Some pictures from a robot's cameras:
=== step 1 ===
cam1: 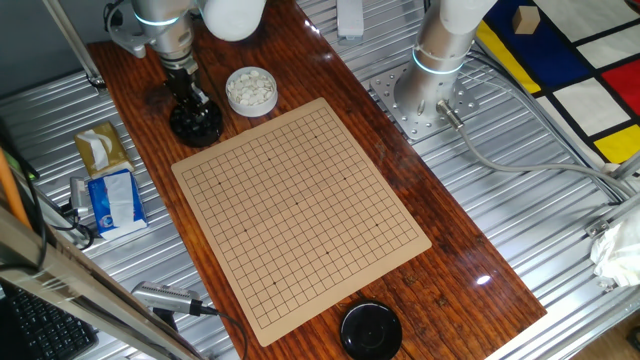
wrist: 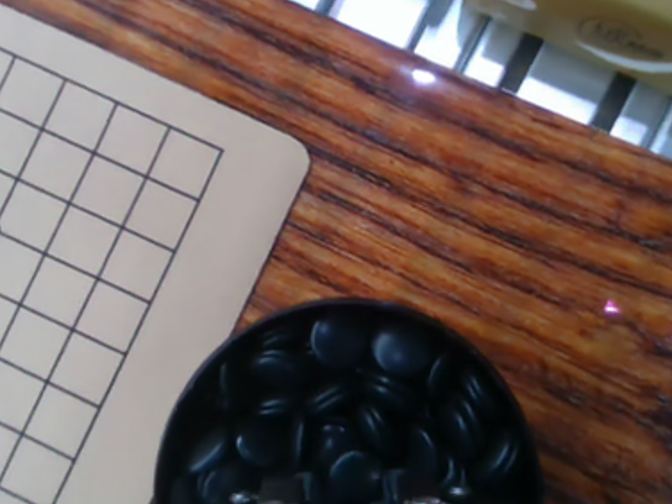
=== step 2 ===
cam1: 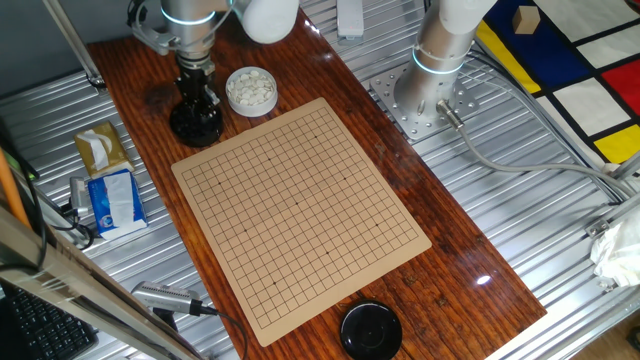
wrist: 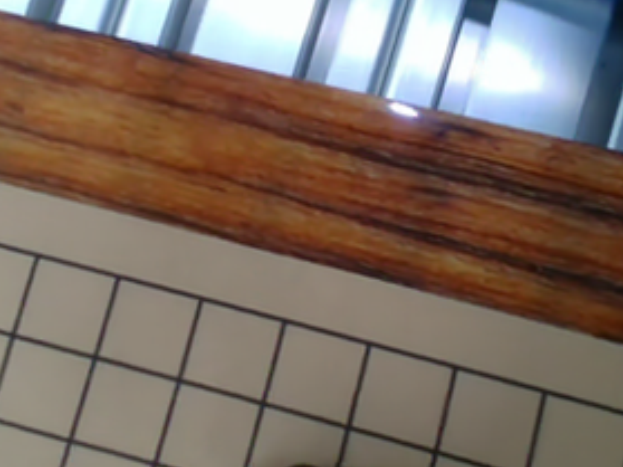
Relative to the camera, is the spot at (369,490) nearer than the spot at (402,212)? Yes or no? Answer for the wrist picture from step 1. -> yes
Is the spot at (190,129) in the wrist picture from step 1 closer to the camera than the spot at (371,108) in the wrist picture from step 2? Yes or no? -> no
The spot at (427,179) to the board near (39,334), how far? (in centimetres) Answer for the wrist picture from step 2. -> approximately 11.4 cm
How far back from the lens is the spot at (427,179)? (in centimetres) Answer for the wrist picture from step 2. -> approximately 27.4 cm
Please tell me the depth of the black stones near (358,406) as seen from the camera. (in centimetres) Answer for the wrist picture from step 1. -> approximately 27.6 cm
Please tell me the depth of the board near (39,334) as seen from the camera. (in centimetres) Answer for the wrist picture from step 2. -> approximately 27.6 cm
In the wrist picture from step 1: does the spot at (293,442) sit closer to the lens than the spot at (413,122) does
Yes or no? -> yes
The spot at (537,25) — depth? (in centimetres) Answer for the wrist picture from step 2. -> approximately 28.0 cm
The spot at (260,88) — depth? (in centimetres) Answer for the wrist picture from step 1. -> approximately 32.9 cm
